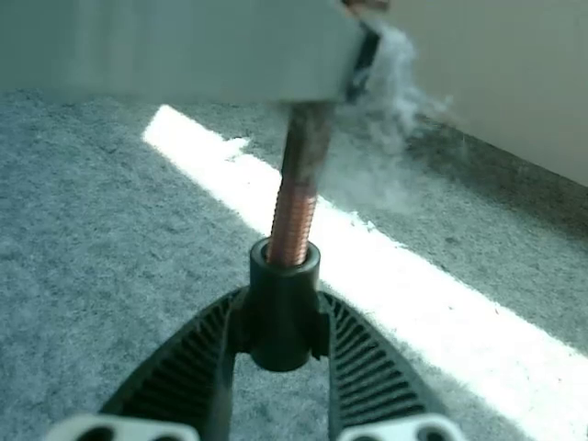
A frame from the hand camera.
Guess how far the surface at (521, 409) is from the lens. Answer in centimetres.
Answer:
~21.6 centimetres
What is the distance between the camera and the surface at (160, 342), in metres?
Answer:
~0.217 metres
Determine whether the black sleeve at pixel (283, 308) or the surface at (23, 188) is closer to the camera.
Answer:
the black sleeve at pixel (283, 308)
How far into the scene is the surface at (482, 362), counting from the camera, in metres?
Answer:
~0.234 metres
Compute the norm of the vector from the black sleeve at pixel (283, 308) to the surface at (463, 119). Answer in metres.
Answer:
~0.395 metres
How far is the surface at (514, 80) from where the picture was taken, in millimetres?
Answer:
~391 millimetres
